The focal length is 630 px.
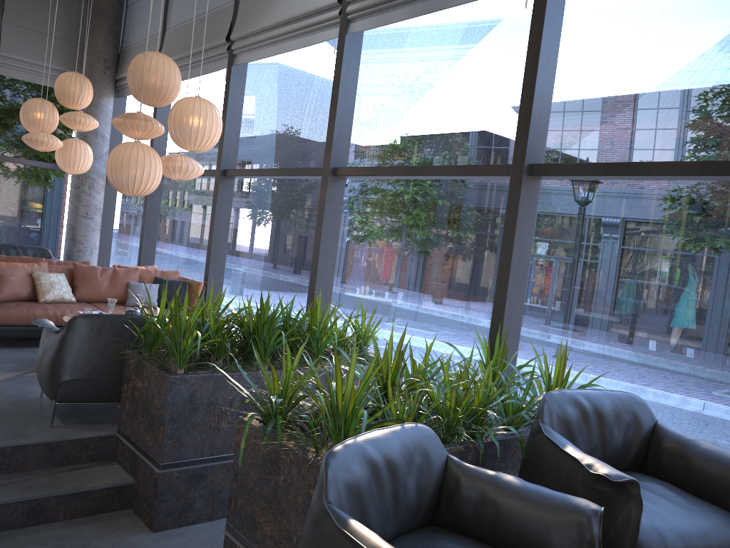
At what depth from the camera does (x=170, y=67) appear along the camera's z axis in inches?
219

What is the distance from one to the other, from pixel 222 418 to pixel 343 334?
1139 millimetres

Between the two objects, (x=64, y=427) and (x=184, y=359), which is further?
(x=64, y=427)

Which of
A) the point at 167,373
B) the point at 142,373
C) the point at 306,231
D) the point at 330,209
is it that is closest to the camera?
the point at 167,373

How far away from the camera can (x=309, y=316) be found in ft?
14.5

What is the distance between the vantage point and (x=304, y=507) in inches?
98.6

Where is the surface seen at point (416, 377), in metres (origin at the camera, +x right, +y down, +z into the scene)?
(0.27, 0.53, 3.27)

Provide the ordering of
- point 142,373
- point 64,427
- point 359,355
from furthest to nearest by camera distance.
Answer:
point 359,355
point 64,427
point 142,373

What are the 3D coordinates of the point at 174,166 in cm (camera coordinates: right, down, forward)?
(-174, -98, 578)

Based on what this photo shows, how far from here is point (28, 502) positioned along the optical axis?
345cm

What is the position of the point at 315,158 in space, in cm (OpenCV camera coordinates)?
(-48, -111, 608)

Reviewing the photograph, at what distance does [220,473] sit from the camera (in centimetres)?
380

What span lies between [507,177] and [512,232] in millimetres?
422

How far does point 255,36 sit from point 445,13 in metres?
2.60

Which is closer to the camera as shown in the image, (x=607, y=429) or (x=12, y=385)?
(x=607, y=429)

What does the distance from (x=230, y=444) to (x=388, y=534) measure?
1831mm

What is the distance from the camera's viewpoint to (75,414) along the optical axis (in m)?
4.34

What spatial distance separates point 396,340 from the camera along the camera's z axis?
508 cm

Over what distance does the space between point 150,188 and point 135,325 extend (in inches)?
67.9

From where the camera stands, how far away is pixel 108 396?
4151 mm

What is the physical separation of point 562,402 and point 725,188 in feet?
4.70

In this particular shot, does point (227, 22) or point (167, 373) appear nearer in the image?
point (167, 373)

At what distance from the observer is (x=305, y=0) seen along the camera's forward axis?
19.6ft
